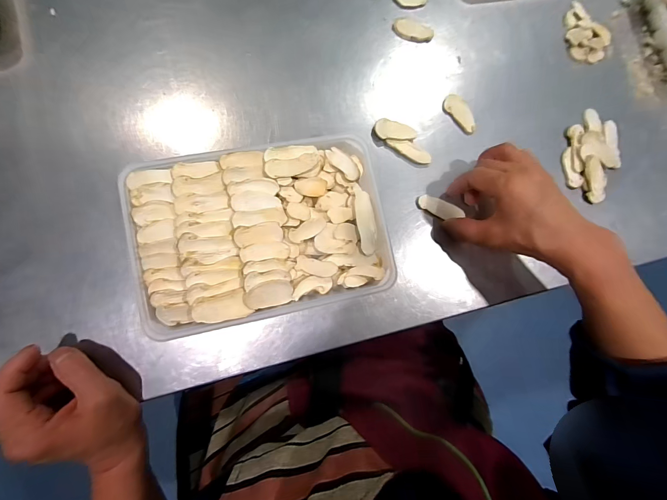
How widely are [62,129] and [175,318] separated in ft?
0.706

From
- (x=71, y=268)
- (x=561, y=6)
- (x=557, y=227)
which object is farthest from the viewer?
(x=561, y=6)

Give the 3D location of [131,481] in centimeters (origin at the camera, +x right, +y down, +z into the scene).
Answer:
(-17.8, 20.4, 27.8)

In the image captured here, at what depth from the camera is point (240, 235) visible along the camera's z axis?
28.1cm

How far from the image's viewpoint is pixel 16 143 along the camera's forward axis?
29.3 centimetres

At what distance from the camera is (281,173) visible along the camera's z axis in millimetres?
298

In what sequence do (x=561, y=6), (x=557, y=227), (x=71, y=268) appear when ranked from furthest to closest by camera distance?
(x=561, y=6) → (x=71, y=268) → (x=557, y=227)

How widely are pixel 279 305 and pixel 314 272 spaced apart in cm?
4.5

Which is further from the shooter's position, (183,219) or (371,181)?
(371,181)

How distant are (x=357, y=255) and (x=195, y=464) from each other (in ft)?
1.122

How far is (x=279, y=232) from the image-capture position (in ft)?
0.966

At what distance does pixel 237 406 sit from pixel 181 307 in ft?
0.618

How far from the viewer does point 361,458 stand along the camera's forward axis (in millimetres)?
215

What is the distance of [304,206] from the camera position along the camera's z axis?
0.309m

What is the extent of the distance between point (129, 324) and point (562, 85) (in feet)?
1.822

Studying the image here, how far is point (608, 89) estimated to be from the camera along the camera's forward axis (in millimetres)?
395

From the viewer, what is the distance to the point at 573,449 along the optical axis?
26.7 cm

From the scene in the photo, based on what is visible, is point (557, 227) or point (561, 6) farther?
point (561, 6)

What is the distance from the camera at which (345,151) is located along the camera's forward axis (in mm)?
320

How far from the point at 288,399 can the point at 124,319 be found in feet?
0.594

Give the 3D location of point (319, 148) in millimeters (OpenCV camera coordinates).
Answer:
(-14, -102, 317)

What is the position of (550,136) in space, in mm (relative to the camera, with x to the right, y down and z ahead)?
(262, -137, 381)

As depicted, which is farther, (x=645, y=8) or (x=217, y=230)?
(x=645, y=8)
